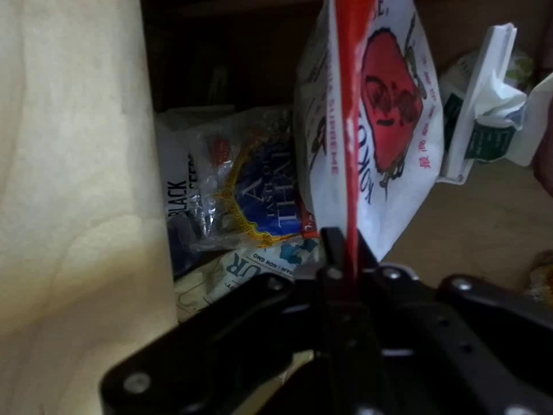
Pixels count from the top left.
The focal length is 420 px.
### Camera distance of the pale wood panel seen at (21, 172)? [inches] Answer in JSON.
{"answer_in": 4.9}

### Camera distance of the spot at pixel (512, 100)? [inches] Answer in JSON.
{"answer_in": 10.3}

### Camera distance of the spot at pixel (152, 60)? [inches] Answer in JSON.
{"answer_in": 13.9}

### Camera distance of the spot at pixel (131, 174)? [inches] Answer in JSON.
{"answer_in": 6.4}

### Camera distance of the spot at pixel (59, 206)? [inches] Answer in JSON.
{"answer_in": 5.4}

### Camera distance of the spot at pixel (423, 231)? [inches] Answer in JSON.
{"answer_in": 16.4}

